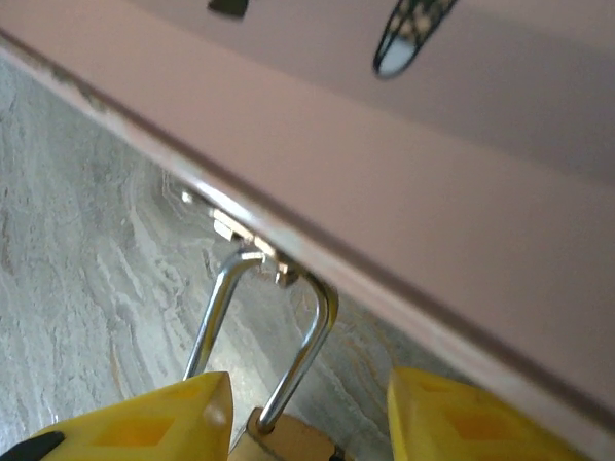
Input: The surface at (x=319, y=356) — depth?
Output: ~12.3cm
Input: Estimate the distance between the camera and the padlock at (x=292, y=455).
Output: ~10.2cm
Input: Could you tell me how far apart the surface at (x=40, y=106) and the padlock at (x=292, y=455) really are?
Output: ~21.0cm
Input: quick check: the surface at (x=475, y=429) or the surface at (x=63, y=328) closer to cam?
Output: The surface at (x=475, y=429)
Input: Does the gap between the lens and the surface at (x=283, y=365) exceed 20cm?
Output: No
Input: Give an estimate of the distance between the surface at (x=475, y=429) and the surface at (x=426, y=429).
Output: ~1.4cm
